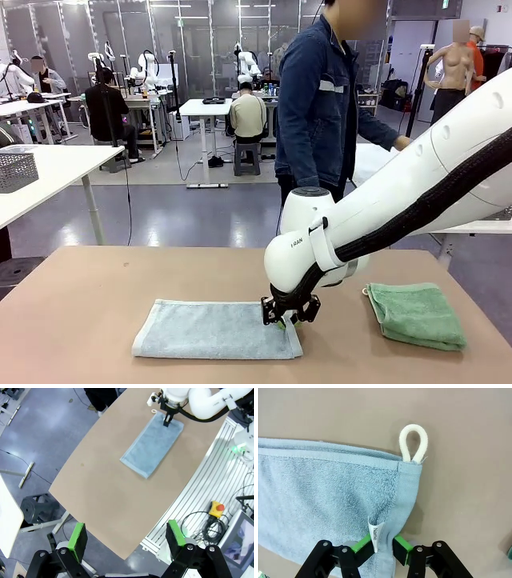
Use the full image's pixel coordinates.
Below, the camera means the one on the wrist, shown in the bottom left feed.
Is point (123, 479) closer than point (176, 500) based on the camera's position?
Yes

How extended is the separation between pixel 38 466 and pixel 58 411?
92.2 cm

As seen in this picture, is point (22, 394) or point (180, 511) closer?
point (180, 511)

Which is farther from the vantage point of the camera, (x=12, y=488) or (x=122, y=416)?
(x=12, y=488)

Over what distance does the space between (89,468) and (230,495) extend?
0.860 metres

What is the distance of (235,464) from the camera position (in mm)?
739

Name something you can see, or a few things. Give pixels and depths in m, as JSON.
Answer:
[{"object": "yellow stop button", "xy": [216, 508], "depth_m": 0.682}]

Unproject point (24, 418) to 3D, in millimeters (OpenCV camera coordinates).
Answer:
(-1949, -1271, 2046)

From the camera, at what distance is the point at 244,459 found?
0.703 meters

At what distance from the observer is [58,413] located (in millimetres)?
1889

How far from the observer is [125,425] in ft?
2.420

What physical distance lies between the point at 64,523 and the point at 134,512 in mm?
1387

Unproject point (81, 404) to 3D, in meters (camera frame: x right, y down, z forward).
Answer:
(-0.665, -1.188, 1.820)

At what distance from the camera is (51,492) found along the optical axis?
787 mm

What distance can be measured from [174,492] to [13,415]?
3.392 meters

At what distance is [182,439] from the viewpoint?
2.227 feet

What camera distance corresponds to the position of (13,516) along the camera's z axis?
2.795 feet

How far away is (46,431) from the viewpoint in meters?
1.899
